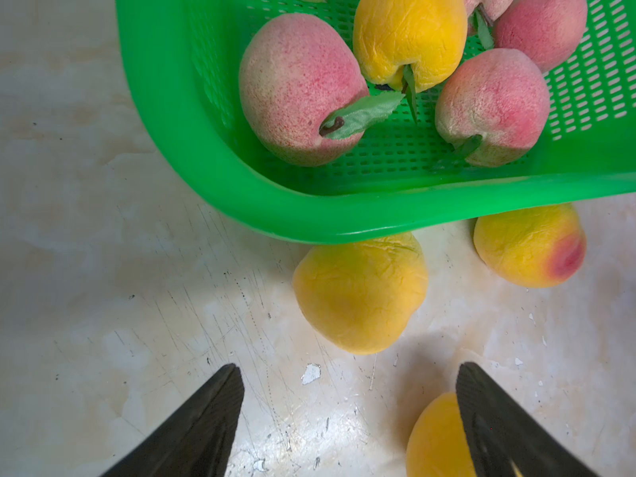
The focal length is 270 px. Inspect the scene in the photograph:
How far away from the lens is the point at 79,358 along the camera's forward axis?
0.155 m

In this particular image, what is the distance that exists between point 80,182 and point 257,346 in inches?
5.21

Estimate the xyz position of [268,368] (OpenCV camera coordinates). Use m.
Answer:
(-0.030, 0.077, 0.178)

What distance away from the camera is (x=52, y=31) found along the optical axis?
164 mm

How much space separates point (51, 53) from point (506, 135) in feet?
0.937

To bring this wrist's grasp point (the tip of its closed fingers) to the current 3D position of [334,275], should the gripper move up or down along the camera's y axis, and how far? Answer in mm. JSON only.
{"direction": "up", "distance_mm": 31}

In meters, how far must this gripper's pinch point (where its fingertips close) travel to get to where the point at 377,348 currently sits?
0.047

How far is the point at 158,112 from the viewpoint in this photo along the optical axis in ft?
0.273

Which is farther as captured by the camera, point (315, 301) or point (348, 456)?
point (348, 456)

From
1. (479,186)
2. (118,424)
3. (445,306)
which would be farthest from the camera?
(445,306)

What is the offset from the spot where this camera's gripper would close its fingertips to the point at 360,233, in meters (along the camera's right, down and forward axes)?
(0.005, -0.049, 0.001)

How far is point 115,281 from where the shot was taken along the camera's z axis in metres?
0.161

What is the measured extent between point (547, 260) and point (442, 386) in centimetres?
12.1

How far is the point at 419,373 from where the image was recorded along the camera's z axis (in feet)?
0.675

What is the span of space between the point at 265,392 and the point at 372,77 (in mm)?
215

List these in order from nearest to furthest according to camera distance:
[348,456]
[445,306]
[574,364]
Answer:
[348,456], [445,306], [574,364]

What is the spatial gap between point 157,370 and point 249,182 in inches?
5.18

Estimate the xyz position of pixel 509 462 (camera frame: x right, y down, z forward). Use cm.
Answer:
(4.8, 5.2, 6.3)

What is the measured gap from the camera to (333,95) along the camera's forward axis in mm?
128

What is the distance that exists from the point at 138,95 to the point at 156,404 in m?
0.152

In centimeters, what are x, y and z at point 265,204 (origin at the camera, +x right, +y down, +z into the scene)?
(-1.6, -1.1, 8.9)

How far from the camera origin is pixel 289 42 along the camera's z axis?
12.0 centimetres

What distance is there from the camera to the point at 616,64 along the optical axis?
0.678 ft

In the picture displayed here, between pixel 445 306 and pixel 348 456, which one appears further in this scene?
pixel 445 306

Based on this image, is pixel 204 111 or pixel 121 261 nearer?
pixel 204 111

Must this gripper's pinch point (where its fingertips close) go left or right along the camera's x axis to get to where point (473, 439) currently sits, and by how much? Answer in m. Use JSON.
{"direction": "right", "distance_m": 0.038}

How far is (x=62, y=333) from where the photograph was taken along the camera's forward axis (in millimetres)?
154
